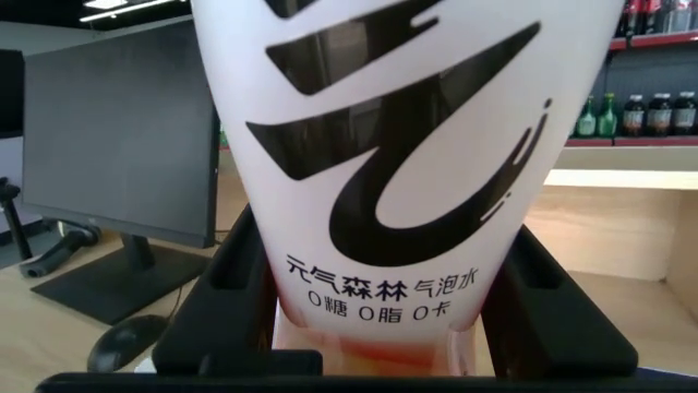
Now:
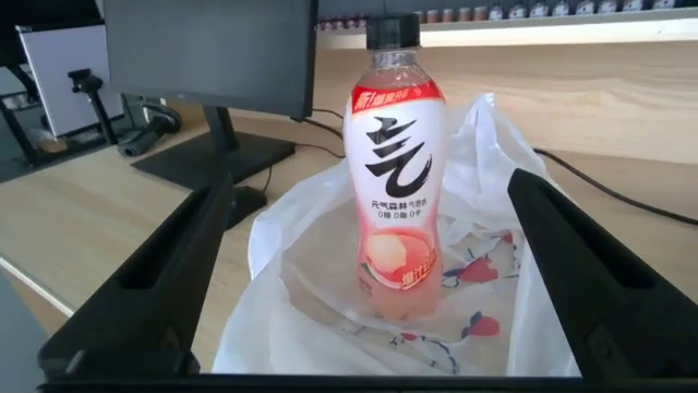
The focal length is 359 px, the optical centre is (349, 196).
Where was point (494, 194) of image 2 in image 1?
hidden
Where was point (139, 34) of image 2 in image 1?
[56, 158]
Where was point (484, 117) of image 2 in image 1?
hidden
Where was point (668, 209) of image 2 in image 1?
hidden
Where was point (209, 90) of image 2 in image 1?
[120, 216]
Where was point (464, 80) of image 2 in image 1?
hidden
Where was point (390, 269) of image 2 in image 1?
out of view
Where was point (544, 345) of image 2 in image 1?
out of view
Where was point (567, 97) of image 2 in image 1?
hidden
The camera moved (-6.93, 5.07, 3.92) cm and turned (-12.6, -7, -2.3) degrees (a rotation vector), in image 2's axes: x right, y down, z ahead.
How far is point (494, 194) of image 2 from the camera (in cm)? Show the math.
In image 1: hidden, so can't triangulate
Depth ≈ 36.5 cm
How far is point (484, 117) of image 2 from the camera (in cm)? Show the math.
In image 1: hidden, so can't triangulate
Depth ≈ 39.4 cm
